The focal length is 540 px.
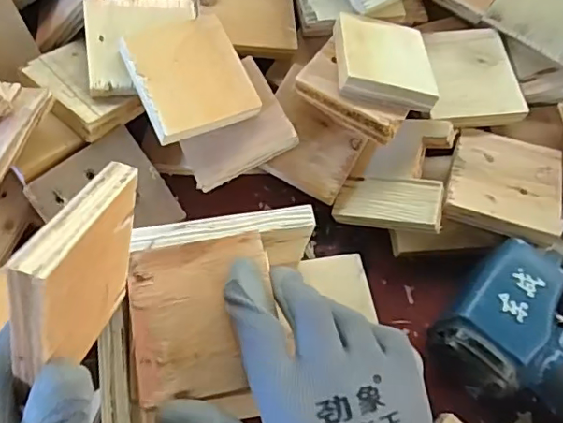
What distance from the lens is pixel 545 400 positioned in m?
0.421

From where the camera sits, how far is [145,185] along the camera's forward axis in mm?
413

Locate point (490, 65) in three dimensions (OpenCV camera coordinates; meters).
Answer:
(0.181, -0.129, 0.476)

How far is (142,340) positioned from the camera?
31.0 cm

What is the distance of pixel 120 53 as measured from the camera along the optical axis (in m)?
0.401

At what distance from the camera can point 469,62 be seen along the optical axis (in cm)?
47.7

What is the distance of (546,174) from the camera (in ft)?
1.459

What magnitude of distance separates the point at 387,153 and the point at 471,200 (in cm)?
7.4

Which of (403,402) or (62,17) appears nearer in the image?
(403,402)

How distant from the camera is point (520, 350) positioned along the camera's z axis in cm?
36.9

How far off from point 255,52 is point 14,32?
206 mm

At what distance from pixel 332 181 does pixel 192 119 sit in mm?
122

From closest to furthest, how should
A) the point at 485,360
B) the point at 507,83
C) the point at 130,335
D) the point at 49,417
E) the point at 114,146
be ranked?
the point at 49,417 → the point at 130,335 → the point at 485,360 → the point at 114,146 → the point at 507,83

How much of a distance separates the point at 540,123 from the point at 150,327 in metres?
0.381

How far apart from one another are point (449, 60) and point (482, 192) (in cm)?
12.8

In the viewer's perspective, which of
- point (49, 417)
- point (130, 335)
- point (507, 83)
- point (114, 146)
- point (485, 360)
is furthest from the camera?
point (507, 83)

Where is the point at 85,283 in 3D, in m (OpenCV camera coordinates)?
(-0.092, 0.033, 0.246)

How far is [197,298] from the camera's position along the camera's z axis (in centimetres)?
31.9

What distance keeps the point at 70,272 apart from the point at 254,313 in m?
0.107

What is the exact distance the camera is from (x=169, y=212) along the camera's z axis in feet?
1.389

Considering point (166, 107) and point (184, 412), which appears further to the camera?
point (166, 107)

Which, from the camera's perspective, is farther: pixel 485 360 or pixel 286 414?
pixel 485 360

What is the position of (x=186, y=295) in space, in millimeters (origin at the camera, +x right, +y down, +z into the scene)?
(-57, 49, 319)
